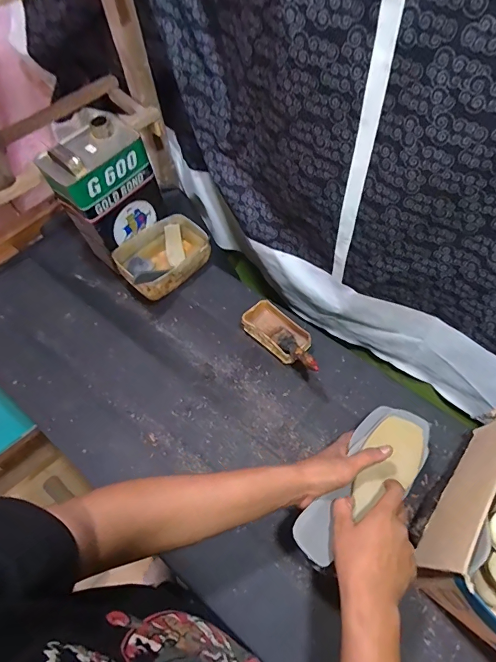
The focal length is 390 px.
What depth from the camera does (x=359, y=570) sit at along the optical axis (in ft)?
1.261

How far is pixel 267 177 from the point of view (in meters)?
0.840

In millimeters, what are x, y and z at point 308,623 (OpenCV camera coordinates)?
(82, 398, 501)

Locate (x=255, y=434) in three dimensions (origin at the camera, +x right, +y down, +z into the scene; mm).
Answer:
(14, 181, 661)

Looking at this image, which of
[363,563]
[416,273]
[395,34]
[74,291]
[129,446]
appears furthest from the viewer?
[74,291]

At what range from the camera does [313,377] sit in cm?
70.1

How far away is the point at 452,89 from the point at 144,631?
0.695 metres

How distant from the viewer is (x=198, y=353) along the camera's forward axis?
2.635ft

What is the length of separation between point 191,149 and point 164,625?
927 millimetres

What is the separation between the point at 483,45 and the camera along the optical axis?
0.456 m

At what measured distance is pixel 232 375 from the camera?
0.748 m

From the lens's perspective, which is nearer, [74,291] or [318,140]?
[318,140]

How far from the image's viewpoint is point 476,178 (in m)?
0.557

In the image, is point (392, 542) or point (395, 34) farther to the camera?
point (395, 34)

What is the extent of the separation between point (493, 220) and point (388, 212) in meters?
0.161

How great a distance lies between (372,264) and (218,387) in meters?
0.394

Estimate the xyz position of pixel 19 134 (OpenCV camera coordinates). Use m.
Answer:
(-0.544, -0.467, 0.977)

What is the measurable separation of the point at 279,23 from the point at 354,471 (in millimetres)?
634

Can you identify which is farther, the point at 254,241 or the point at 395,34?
the point at 254,241

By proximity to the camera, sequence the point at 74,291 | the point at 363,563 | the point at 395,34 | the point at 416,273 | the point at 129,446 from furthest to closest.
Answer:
the point at 74,291, the point at 416,273, the point at 129,446, the point at 395,34, the point at 363,563

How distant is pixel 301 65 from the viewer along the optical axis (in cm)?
59.7

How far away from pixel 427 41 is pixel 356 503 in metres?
0.587

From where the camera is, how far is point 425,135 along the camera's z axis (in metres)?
0.555
